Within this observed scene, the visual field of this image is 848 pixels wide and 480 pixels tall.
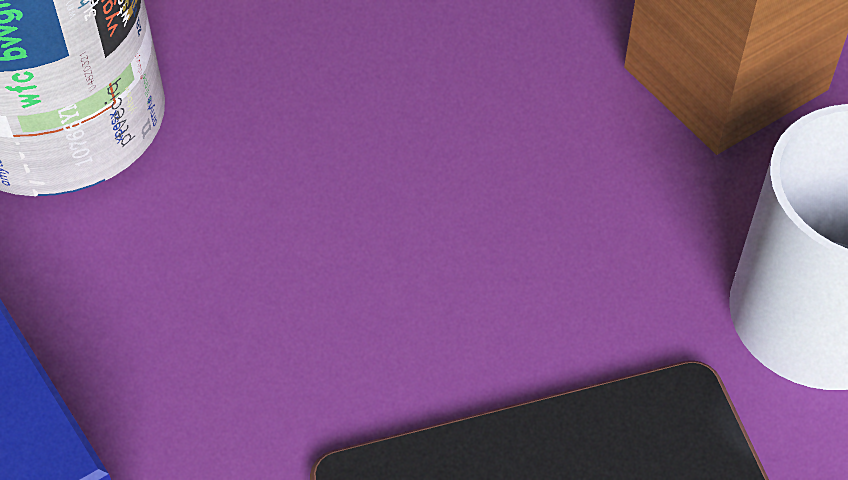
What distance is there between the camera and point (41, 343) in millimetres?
511

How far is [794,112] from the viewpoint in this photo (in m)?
0.576

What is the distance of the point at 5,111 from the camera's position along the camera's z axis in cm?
50.4

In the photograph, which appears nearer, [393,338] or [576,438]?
[576,438]

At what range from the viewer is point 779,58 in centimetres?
53.4

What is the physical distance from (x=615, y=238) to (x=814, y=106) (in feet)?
0.359

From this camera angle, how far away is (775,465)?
0.482 meters

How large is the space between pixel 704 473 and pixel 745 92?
0.152 metres

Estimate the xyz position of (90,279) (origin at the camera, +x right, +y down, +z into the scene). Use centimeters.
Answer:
(-12.4, 1.5, 52.8)

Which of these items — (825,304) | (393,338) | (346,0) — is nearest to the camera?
(825,304)

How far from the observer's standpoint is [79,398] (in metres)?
0.498

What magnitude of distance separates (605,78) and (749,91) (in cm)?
7.0

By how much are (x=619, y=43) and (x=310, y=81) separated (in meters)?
0.132

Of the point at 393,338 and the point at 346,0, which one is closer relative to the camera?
the point at 393,338

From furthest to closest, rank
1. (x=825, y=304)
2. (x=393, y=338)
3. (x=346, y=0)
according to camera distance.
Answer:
(x=346, y=0) > (x=393, y=338) > (x=825, y=304)

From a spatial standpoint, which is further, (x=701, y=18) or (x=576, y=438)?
(x=701, y=18)

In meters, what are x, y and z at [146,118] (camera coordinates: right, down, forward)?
(-0.107, -0.047, 0.548)

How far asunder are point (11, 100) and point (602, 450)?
23.9 centimetres

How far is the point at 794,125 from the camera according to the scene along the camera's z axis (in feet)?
1.546

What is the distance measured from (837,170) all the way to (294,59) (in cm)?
22.7

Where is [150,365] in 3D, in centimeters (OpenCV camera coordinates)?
(-9.8, 4.5, 50.6)

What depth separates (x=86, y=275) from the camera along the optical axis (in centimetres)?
52.9

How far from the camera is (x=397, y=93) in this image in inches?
22.93
